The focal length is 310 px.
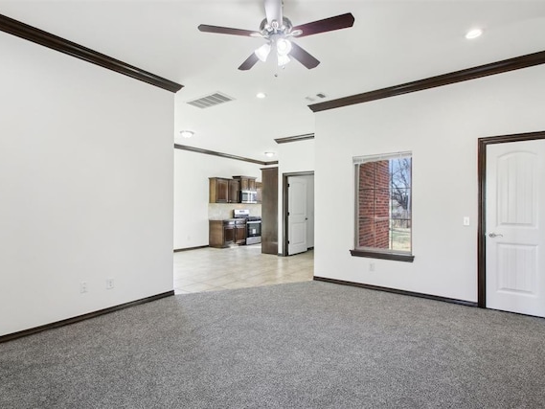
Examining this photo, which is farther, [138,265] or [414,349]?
[138,265]

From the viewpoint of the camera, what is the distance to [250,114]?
5535mm

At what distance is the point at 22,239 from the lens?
2.93 m

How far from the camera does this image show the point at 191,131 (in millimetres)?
6791

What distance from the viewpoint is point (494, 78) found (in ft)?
11.8

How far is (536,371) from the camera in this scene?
2.26 meters

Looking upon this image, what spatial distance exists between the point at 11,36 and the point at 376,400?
4266 mm

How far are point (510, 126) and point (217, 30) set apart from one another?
340 cm

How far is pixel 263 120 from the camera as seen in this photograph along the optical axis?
5.87 metres

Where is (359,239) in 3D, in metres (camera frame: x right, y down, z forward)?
(1.35, 0.55, 4.73)

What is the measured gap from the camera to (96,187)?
3469mm

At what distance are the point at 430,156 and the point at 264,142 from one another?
14.8ft

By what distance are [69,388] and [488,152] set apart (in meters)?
4.64

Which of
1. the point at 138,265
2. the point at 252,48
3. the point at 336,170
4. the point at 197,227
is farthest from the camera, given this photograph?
the point at 197,227

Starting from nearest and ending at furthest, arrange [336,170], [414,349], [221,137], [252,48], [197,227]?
[414,349], [252,48], [336,170], [221,137], [197,227]

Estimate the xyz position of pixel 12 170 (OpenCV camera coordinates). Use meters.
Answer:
(-2.40, -0.31, 2.87)

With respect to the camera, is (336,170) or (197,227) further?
(197,227)

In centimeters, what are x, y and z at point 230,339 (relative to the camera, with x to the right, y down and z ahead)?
(-39, 125, 284)

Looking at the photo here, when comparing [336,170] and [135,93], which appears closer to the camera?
[135,93]

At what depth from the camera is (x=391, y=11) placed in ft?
8.63

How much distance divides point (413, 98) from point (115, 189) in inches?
158

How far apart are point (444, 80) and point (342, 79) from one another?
1.29 m

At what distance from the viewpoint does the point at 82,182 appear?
336 cm
